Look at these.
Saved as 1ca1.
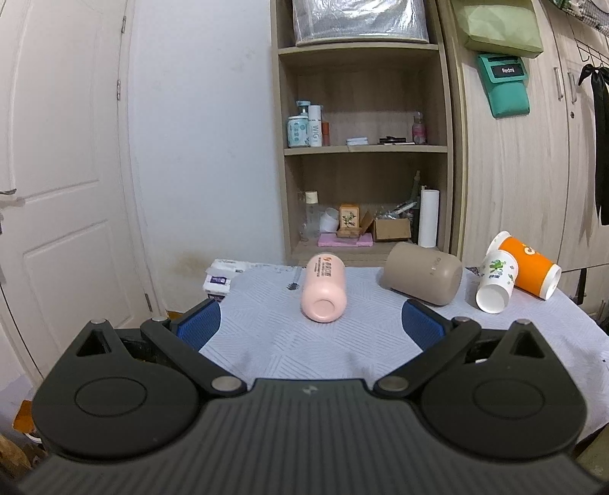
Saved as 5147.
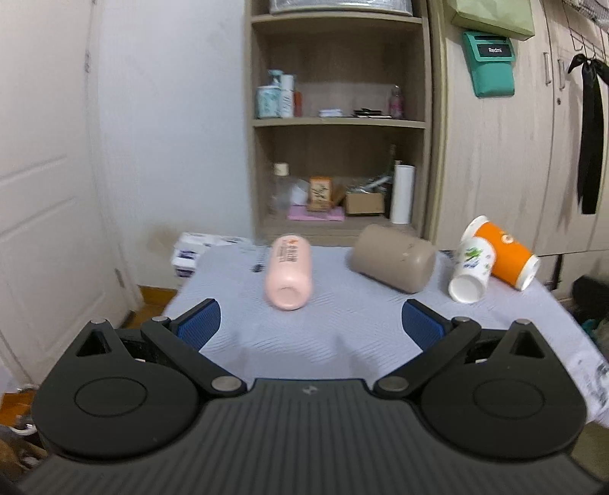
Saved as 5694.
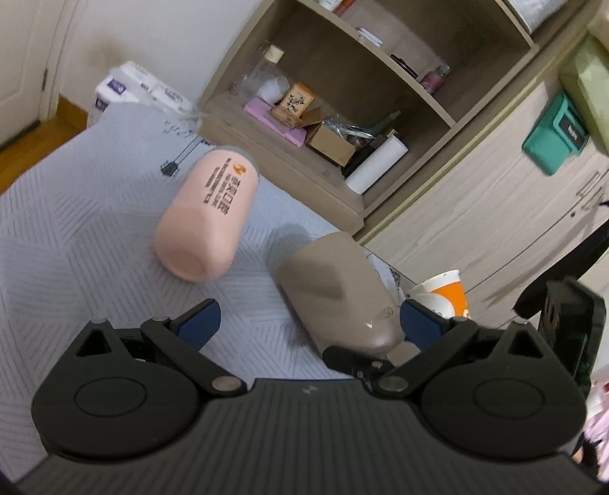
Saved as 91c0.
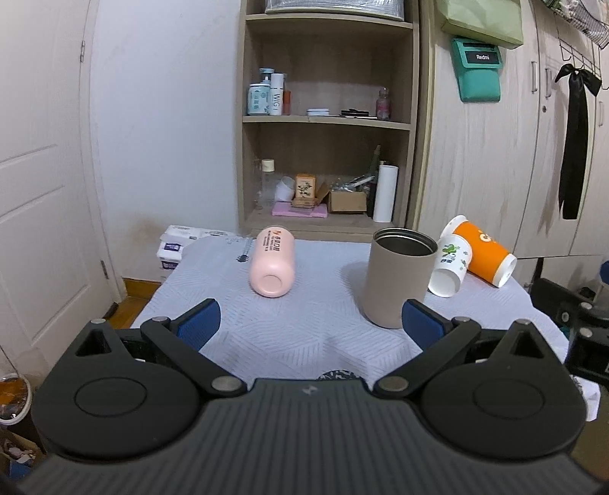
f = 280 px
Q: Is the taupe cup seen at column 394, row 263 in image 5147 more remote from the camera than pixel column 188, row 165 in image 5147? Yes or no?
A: no
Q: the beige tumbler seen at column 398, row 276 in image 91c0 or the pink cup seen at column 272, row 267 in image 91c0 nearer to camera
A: beige tumbler
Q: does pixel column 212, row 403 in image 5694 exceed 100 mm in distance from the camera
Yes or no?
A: no
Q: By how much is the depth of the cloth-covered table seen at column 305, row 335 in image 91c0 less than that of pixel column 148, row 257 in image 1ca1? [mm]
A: 1013
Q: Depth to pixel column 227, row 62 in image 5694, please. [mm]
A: 500
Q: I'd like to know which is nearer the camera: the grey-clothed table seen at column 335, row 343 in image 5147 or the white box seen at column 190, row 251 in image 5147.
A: grey-clothed table
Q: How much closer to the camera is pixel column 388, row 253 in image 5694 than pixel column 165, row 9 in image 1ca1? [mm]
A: 249
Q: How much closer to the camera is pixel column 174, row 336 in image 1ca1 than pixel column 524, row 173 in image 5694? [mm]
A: 423
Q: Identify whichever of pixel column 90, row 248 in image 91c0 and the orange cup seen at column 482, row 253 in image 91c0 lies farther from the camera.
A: pixel column 90, row 248 in image 91c0
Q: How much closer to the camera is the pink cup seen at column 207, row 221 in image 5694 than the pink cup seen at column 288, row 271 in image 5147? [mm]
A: 159
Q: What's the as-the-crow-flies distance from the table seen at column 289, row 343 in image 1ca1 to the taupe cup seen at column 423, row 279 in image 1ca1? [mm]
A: 199
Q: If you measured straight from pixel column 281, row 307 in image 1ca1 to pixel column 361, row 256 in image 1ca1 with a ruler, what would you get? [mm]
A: 458
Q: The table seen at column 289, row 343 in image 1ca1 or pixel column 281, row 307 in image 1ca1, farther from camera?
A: pixel column 281, row 307 in image 1ca1
